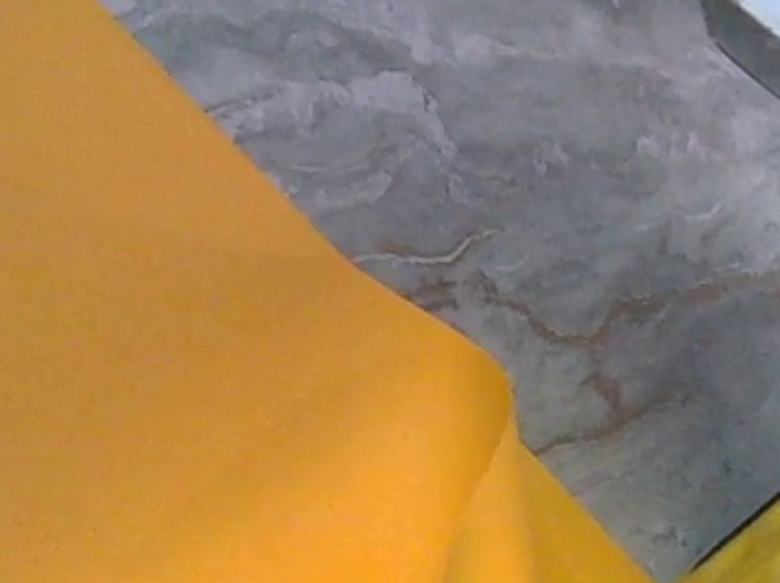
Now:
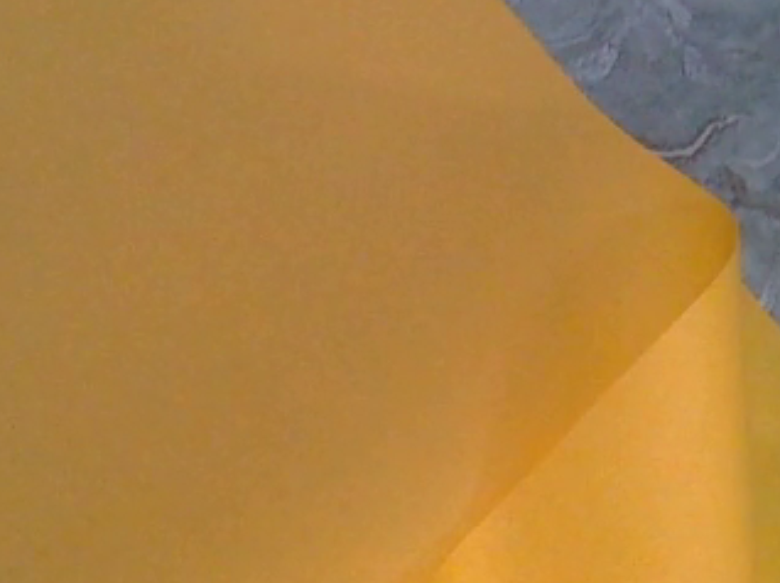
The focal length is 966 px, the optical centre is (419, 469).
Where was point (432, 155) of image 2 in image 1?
[229, 258]
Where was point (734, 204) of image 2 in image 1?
[487, 304]
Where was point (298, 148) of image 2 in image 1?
[115, 250]
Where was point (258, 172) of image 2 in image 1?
[81, 269]
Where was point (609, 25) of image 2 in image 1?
[386, 156]
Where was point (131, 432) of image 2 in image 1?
out of view
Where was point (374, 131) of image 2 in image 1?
[180, 238]
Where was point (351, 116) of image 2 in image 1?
[162, 225]
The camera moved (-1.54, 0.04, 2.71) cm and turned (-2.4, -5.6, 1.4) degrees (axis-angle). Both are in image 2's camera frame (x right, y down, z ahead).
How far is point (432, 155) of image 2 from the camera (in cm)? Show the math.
In image 1: (229, 258)
Lens distortion: small
Without the rotation = (229, 258) rotated by (2.4, 5.6, -1.4) degrees = (319, 222)
Shift in x = 319 - 432 = -113 px
Pixels from centre = 319 - 419 = -100 px
Depth = (focal length × move right - pixels from centre × move ahead) / shift = (966 × (-1.54) - (-100) × 2.71) / (-113) = (-1487.64 - (-271)) / (-113) = -1216.64 / (-113) = 10.8 cm
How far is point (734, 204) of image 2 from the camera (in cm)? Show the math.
In image 1: (487, 304)
Lens distortion: small
Without the rotation = (487, 304) rotated by (2.4, 5.6, -1.4) degrees = (579, 257)
Shift in x = 579 - 734 = -155 px
Pixels from centre = 579 - 419 = 160 px
Depth = (focal length × move right - pixels from centre × move ahead) / shift = (966 × (-1.54) - 160 × 2.71) / (-155) = (-1487.64 - 433.6) / (-155) = -1921.24 / (-155) = 12.4 cm
